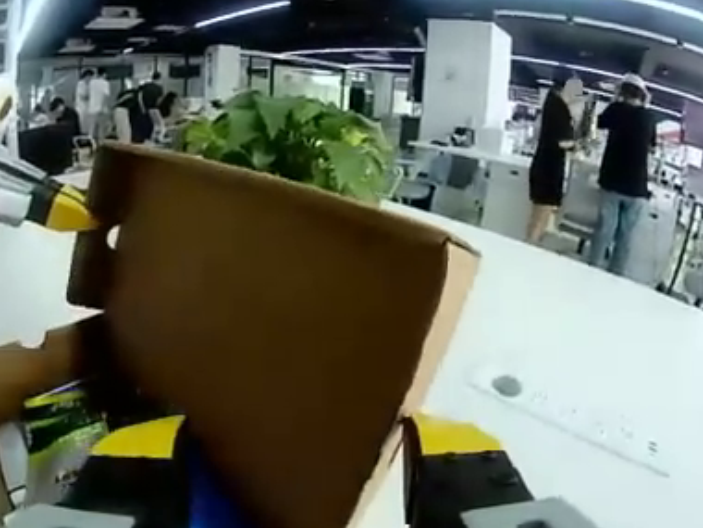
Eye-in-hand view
<question>The box @ (24, 369) vs the point at (65, 149): is the first one farther from the camera? (Y/N)</question>
<answer>N</answer>
<question>Compared with the point at (587, 52), is the point at (544, 397) farther from the camera? (Y/N)</question>
<answer>N</answer>
<question>I'd like the distance from the camera to the point at (184, 39). In m, please. Just the number.</question>
<answer>5.34</answer>
<question>Please compute the straight-line distance between the point at (350, 65) and the box @ (24, 369). In m, please. Just the number.</question>
<answer>6.24</answer>
<question>Which sits further from the lens, the point at (267, 138) or the point at (489, 123)?</question>
<answer>point at (489, 123)</answer>
<question>For this image, is the point at (350, 65) less than 11 m away from the camera? (Y/N)</question>
<answer>Y</answer>
<question>What distance separates the point at (587, 52) from the point at (267, 138)? In m, please. Just the number.</question>
<answer>6.35</answer>
